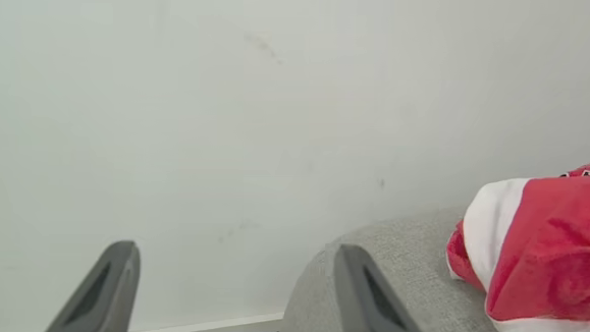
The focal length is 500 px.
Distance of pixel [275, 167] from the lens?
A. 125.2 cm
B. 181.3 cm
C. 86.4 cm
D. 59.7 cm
D
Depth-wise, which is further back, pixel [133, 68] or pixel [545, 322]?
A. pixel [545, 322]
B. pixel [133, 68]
B
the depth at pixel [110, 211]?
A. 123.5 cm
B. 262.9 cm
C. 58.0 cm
C
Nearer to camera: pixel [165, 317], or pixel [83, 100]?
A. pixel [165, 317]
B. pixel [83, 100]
B
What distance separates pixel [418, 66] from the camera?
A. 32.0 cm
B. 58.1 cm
B
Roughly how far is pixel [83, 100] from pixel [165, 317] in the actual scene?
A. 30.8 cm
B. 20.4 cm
A
